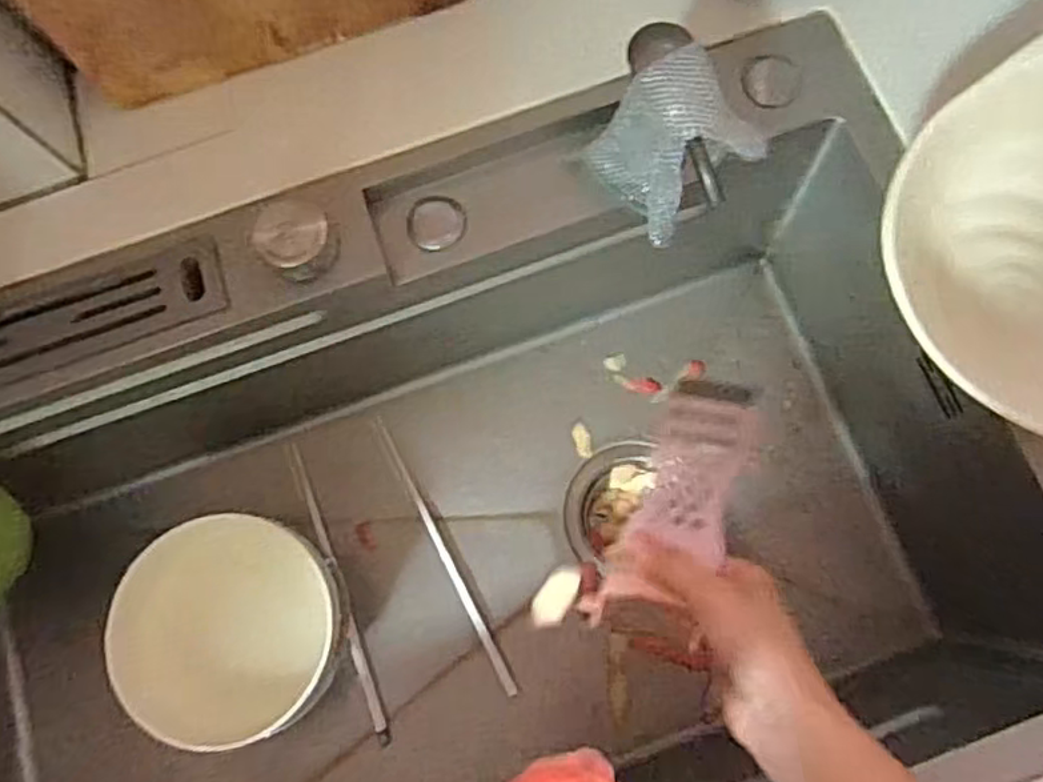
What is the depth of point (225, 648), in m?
0.536
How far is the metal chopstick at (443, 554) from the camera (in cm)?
64.0
